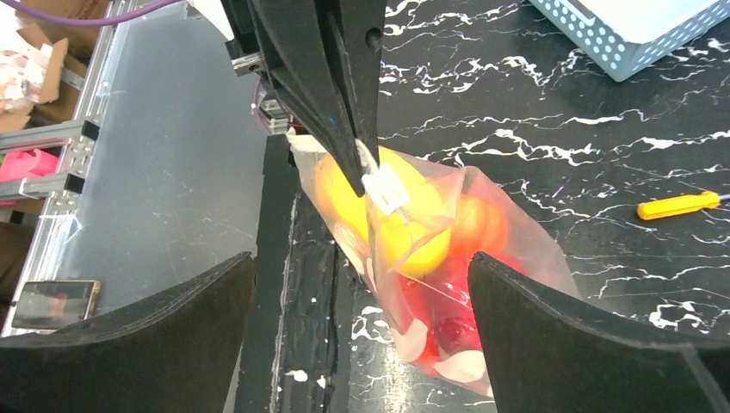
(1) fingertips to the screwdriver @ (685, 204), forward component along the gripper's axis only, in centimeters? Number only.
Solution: 15.6
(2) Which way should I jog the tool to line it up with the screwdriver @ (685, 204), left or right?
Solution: right
